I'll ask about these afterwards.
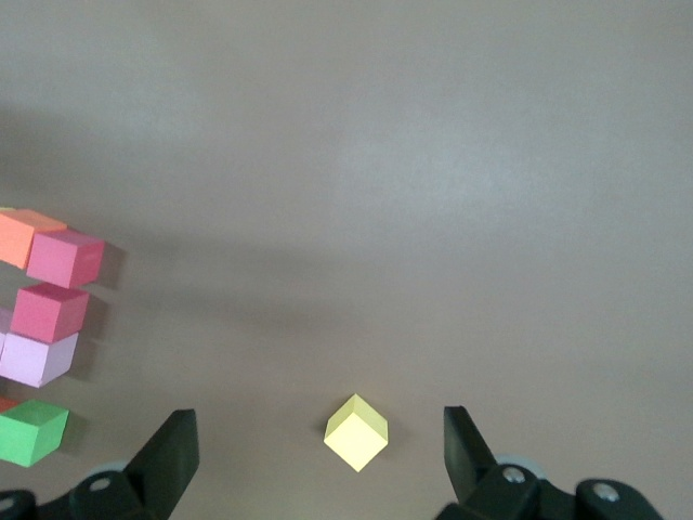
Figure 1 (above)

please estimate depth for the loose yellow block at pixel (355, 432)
555 mm
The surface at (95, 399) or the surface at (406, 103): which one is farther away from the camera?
the surface at (95, 399)
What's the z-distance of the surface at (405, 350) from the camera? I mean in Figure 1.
596 mm
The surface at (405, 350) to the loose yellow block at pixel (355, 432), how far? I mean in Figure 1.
130 mm
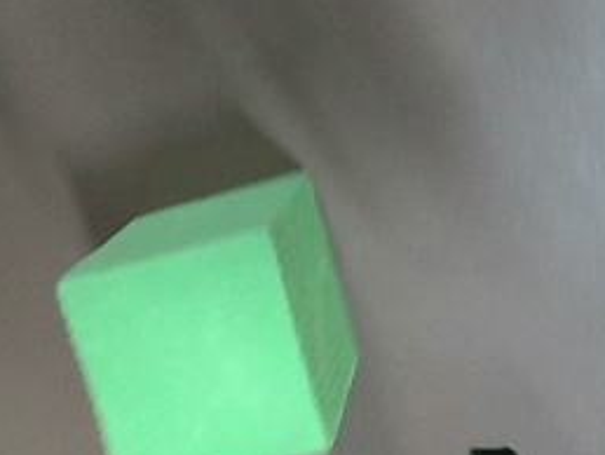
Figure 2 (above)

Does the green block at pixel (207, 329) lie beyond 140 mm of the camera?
yes
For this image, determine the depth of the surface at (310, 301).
243 mm
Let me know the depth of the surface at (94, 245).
290 mm
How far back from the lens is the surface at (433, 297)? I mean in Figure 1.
583 mm
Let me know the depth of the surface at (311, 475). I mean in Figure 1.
630 mm
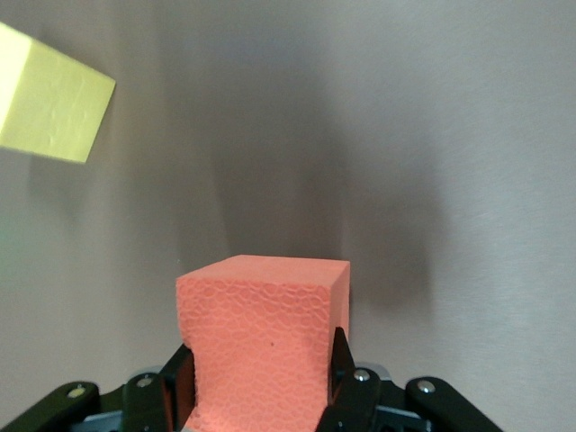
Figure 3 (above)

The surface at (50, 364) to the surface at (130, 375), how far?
75 mm
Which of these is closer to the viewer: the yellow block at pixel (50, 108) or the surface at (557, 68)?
the surface at (557, 68)
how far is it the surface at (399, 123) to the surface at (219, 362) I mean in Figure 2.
87 mm
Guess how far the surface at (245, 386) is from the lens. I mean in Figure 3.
123 mm
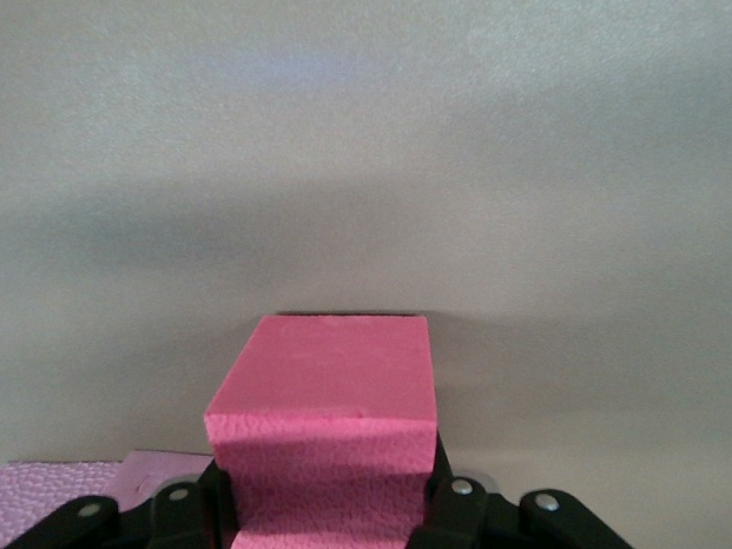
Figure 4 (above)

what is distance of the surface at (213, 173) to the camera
158 mm
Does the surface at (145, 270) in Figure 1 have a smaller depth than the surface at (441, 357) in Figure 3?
no
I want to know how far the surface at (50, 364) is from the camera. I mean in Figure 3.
261 mm
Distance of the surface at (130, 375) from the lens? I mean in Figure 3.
238 mm
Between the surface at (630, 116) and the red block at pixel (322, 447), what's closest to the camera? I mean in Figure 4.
the red block at pixel (322, 447)
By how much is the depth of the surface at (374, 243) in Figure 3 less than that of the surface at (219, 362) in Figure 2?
41 mm
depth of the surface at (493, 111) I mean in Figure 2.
258 mm
